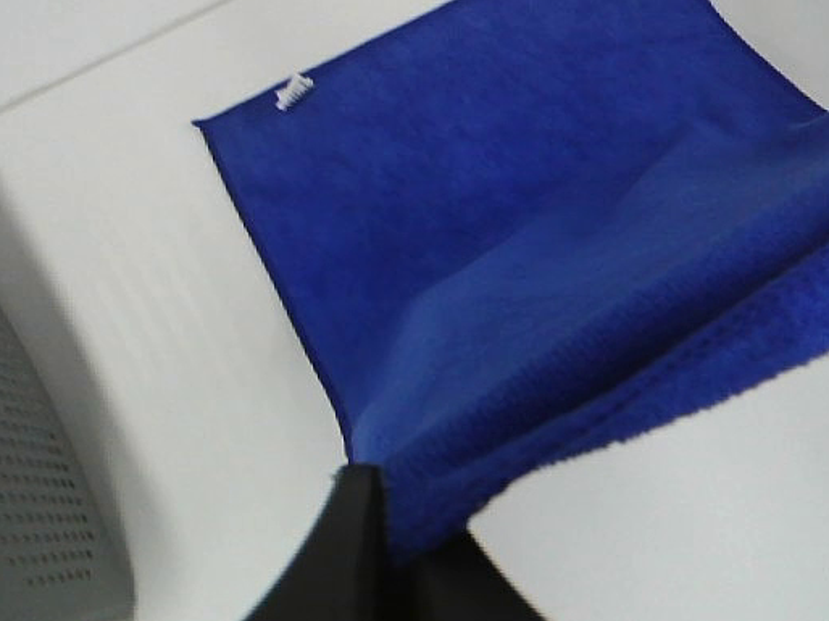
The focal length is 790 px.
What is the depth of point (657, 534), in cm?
45.3
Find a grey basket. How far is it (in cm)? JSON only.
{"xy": [26, 578], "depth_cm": 33.8}
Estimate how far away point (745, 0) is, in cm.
53.0
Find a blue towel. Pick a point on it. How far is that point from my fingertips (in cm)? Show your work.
Where the fingertips would meet: pixel (380, 522), depth ≈ 12.1 cm
Blue towel: pixel (550, 220), depth ≈ 49.4 cm
Forward = object depth - fingertip depth = 49.4 - 12.1 = 37.3 cm
Right of the fingertips ≈ 10.5 cm
Down from the fingertips ≈ -8.9 cm
Total distance = √(forward² + right² + down²) = √(37.3² + 10.5² + (-8.9)²) = 39.8 cm
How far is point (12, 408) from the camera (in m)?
0.42
